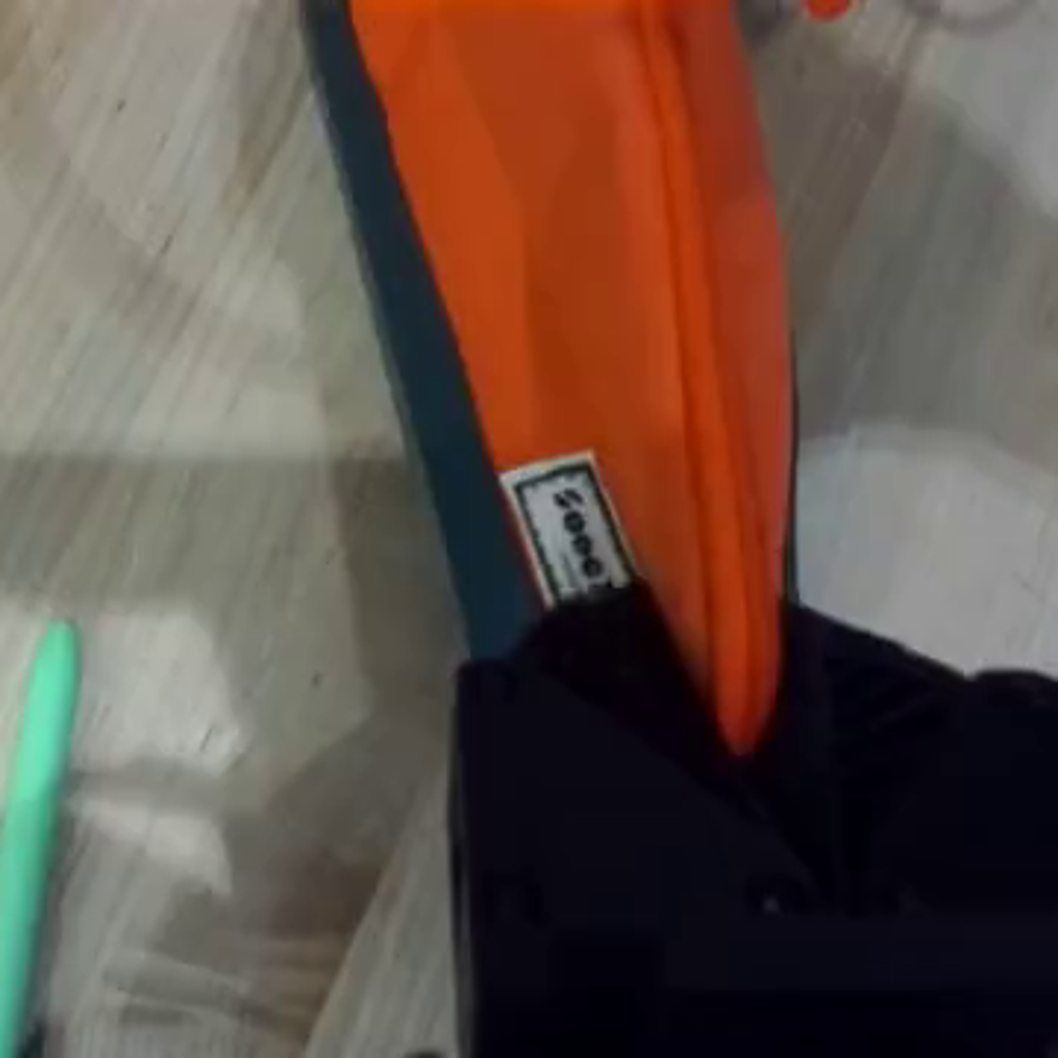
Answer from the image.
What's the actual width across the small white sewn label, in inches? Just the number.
0.6
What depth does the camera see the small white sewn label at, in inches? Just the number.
7.3
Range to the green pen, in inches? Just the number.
8.5
